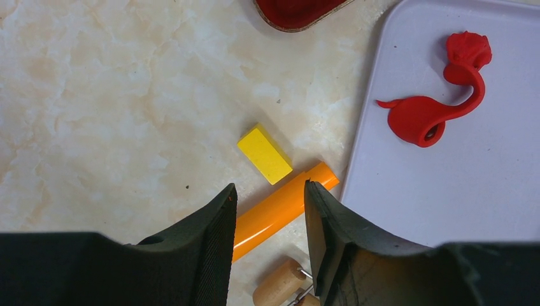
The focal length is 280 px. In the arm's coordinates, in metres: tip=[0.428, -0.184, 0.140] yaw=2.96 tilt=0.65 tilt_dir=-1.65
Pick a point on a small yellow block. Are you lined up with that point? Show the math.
Small yellow block: at (257, 145)
Going straight down, the gripper lands at: (284, 145)
Offset right in the image ≈ -0.022 m
Offset up in the image ≈ 0.005 m
Image right, in the arm's axes = (cos(yaw), sin(yaw)) = (cos(2.96), sin(2.96)) = (-0.984, 0.181)
Image up, in the arm's axes = (-sin(yaw), cos(yaw)) = (-0.181, -0.984)
Move = offset right × image right + offset up × image up = -0.022 × (-0.984, 0.181) + 0.005 × (-0.181, -0.984) = (0.021, -0.009) m
New position = tip + move = (0.428, -0.184) + (0.021, -0.009) = (0.449, -0.193) m
Length of the move = √(0.021² + (-0.009)²) = 0.023 m
Lined up (within 0.02 m)? 0.023 ≥ 0.02, so no
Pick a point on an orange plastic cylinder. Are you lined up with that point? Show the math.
Orange plastic cylinder: at (280, 208)
Going straight down, the gripper lands at: (284, 145)
Offset right in the image ≈ -0.001 m
Offset up in the image ≈ -0.053 m
Image right, in the arm's axes = (cos(yaw), sin(yaw)) = (cos(2.96), sin(2.96)) = (-0.984, 0.181)
Image up, in the arm's axes = (-sin(yaw), cos(yaw)) = (-0.181, -0.984)
Move = offset right × image right + offset up × image up = -0.001 × (-0.984, 0.181) + (-0.053) × (-0.181, -0.984) = (0.011, 0.052) m
New position = tip + move = (0.428, -0.184) + (0.011, 0.052) = (0.439, -0.132) m
Length of the move = √(0.011² + 0.052²) = 0.053 m
Lined up (within 0.02 m)? 0.053 ≥ 0.02, so no
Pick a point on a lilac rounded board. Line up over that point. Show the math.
Lilac rounded board: at (453, 191)
Going straight down, the gripper lands at: (284, 145)
Offset right in the image ≈ 0.167 m
Offset up in the image ≈ -0.044 m
Image right, in the arm's axes = (cos(yaw), sin(yaw)) = (cos(2.96), sin(2.96)) = (-0.984, 0.181)
Image up, in the arm's axes = (-sin(yaw), cos(yaw)) = (-0.181, -0.984)
Move = offset right × image right + offset up × image up = 0.167 × (-0.984, 0.181) + (-0.044) × (-0.181, -0.984) = (-0.156, 0.074) m
New position = tip + move = (0.428, -0.184) + (-0.156, 0.074) = (0.272, -0.110) m
Length of the move = √((-0.156)² + 0.074²) = 0.173 m
Already lined up (within 0.02 m)? 0.173 ≥ 0.02, so no
